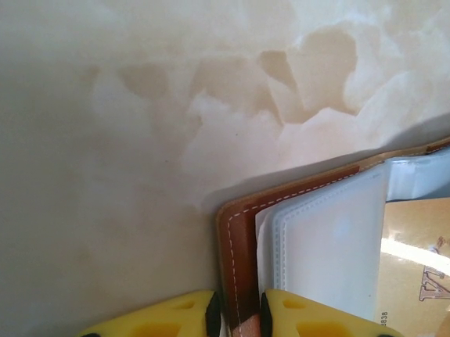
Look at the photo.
(1) Which half of the photo could you skip when looking for the orange card located at (x=429, y=274), right or left?
Solution: left
(2) In a per-half count of items, which half's total, left or right, does the orange card located at (x=429, y=274) add to?
Solution: right
